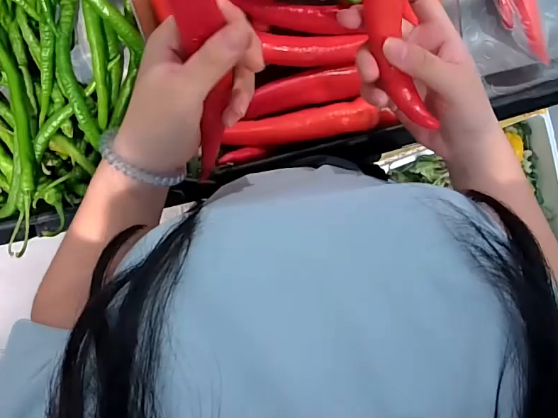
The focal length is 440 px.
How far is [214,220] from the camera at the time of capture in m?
0.246

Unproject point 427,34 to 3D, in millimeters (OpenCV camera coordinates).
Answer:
(108, -116, 272)

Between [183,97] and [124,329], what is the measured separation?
4.91 inches

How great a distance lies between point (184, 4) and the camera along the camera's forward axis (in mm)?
209

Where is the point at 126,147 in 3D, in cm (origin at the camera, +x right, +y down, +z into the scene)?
(-9.2, -3.7, 25.3)

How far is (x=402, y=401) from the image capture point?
165 mm

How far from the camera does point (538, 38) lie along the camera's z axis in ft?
1.314

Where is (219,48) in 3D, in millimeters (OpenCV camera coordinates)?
(-29, -84, 217)

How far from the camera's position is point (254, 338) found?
0.191 metres

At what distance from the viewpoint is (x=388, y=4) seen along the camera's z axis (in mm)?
239

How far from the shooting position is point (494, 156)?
291mm

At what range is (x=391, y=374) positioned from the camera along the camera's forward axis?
0.569ft

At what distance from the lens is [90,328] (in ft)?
0.642
